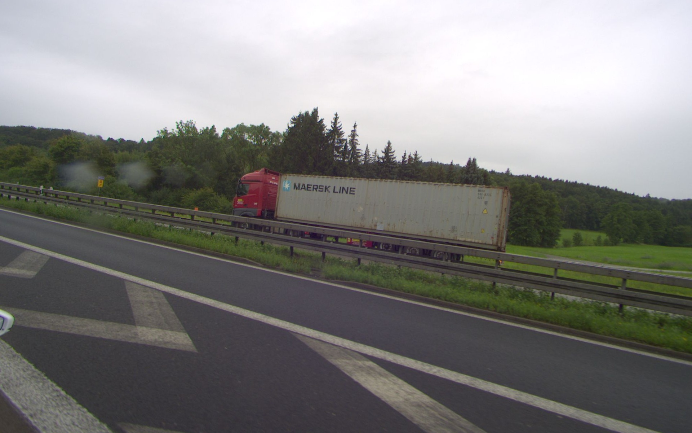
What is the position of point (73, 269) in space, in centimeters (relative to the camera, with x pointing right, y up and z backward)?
(-531, -81, -690)

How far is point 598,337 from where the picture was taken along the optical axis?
7.02 meters

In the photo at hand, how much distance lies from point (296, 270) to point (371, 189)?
8222 mm

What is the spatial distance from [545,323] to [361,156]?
53.8 m

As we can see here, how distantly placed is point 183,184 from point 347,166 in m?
33.3

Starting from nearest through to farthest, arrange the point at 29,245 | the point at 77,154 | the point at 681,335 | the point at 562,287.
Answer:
the point at 681,335, the point at 562,287, the point at 29,245, the point at 77,154

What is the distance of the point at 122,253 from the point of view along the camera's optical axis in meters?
9.61

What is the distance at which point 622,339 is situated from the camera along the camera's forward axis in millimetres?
6904

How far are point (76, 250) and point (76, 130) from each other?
202 feet

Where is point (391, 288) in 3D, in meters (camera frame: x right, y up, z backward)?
(1.16, -1.56, -9.24)

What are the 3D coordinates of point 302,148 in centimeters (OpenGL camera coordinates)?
(-723, 1201, -5740)

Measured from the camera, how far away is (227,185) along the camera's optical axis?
242 ft

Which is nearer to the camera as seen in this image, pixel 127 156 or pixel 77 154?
pixel 77 154

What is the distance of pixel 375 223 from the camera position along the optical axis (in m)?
17.6

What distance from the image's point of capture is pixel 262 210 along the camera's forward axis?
20.9 metres

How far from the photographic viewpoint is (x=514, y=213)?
14793mm

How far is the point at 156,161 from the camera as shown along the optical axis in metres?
72.4

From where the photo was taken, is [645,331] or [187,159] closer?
[645,331]

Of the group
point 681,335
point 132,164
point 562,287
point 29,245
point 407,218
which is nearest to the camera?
point 681,335

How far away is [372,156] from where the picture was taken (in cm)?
7141

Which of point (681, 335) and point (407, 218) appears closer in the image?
point (681, 335)

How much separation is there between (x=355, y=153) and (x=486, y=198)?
1829 inches

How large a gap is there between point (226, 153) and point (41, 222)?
2467 inches
